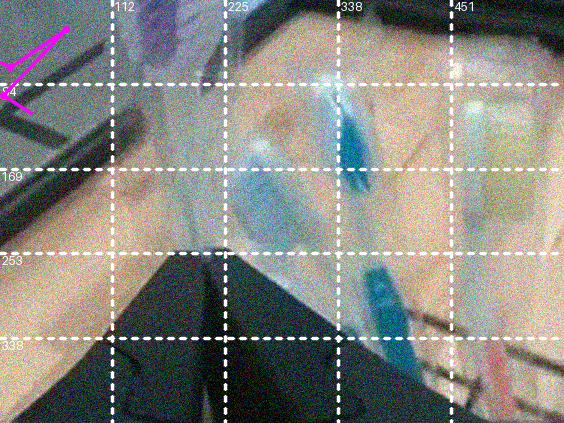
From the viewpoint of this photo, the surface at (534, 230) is 16.7in away.
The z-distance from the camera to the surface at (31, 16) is 106.1in.
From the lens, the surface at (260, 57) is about 23.2in away.
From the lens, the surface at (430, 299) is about 15.2in away.
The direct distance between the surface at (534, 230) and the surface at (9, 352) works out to 11.5in.
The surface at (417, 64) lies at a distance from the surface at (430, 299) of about 9.8in.
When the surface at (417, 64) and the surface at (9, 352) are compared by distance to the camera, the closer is the surface at (9, 352).
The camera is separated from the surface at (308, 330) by 3.1in.
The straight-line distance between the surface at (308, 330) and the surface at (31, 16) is 114.9in.
